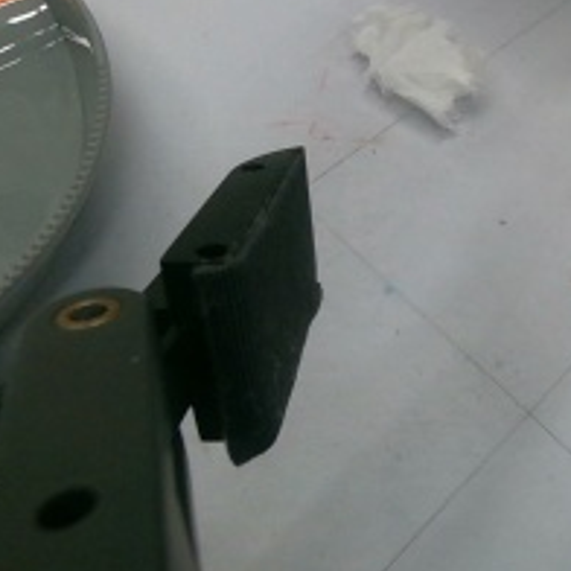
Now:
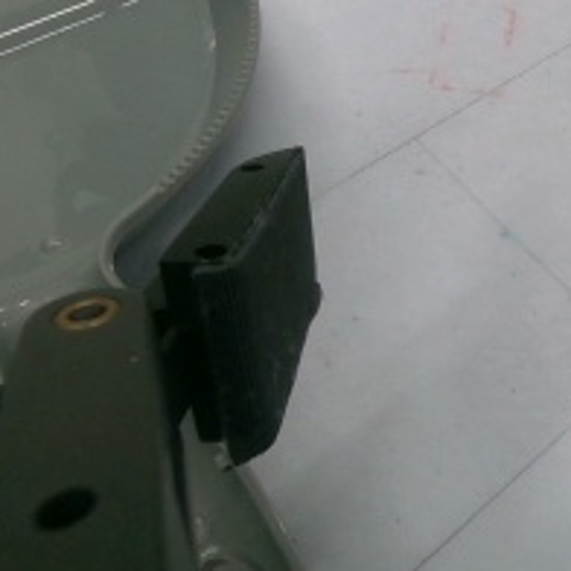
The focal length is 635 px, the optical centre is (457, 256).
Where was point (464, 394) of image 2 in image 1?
[348, 466]
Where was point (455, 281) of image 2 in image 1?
[338, 344]
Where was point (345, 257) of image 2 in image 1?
hidden
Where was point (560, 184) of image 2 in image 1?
[445, 231]
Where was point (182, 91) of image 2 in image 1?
[47, 165]
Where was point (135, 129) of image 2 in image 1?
out of view
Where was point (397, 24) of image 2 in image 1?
[275, 73]
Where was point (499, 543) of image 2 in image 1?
out of view
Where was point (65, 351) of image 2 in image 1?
on the gripper
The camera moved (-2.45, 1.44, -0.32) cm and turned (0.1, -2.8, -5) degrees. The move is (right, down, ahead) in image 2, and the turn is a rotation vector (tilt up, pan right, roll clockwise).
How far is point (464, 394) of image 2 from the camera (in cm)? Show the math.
Same point in image 1: (348, 466)
Lens distortion: small
With the camera's turn undone = (348, 466) rotated by (-0.1, 2.8, 5) degrees = (362, 457)
Shift in x = 362 - 464 = -102 px
Pixels from centre = 362 - 457 = -95 px
Depth = (focal length * move right - pixels from centre * move ahead) / shift = (635 * (-2.45) - (-95) * (-0.32)) / (-102) = (-1555.75 - 30.4) / (-102) = -1586.15 / (-102) = 15.6 cm
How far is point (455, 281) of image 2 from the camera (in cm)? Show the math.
Same point in image 1: (338, 344)
Lens distortion: small
With the camera's turn undone = (338, 344) rotated by (-0.1, 2.8, 5) degrees = (363, 335)
Shift in x = 363 - 455 = -92 px
Pixels from centre = 363 - 457 = -94 px
Depth = (focal length * move right - pixels from centre * move ahead) / shift = (635 * (-2.45) - (-94) * (-0.32)) / (-92) = (-1555.75 - 30.08) / (-92) = -1585.83 / (-92) = 17.2 cm
